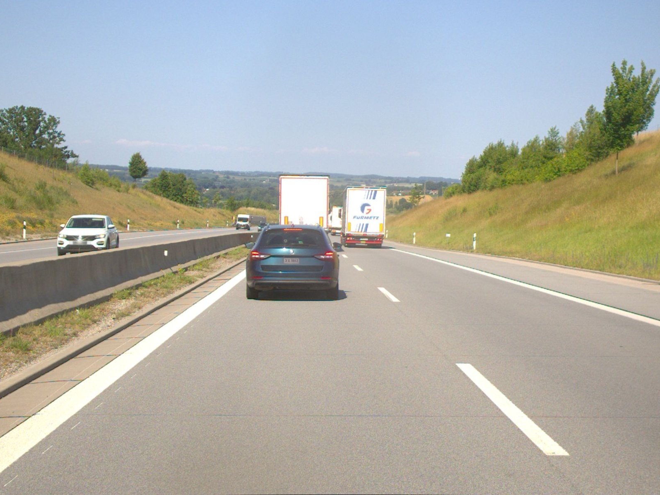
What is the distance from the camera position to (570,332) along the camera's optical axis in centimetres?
1946

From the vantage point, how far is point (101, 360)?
15.6 metres

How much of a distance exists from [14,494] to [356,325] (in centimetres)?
1294

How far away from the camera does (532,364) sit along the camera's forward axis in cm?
1518

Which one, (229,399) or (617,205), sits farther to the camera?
(617,205)

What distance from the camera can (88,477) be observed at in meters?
8.38

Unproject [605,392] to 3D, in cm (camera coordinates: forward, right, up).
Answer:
(1270, 247, -130)

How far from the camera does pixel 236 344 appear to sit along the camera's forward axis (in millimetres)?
17412

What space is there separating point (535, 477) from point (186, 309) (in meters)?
16.2

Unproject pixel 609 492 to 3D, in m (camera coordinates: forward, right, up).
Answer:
(8.02, 1.59, -1.38)

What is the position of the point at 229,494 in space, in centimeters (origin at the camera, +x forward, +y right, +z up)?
(789, -56, -137)

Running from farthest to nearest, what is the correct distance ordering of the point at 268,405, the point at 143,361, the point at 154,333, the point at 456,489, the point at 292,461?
the point at 154,333
the point at 143,361
the point at 268,405
the point at 292,461
the point at 456,489

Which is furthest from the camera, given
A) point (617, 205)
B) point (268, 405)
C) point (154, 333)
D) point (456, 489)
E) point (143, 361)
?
point (617, 205)

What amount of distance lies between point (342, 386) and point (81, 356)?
4045 mm

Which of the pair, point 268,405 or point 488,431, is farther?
point 268,405

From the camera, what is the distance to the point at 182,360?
50.3ft

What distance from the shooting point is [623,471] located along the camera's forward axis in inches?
344

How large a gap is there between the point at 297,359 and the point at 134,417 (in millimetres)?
4855

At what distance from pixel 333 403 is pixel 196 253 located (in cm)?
2995

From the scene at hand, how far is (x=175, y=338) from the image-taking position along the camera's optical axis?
707 inches

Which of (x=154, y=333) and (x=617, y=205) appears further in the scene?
(x=617, y=205)

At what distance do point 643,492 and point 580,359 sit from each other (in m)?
7.85

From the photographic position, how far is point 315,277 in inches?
992
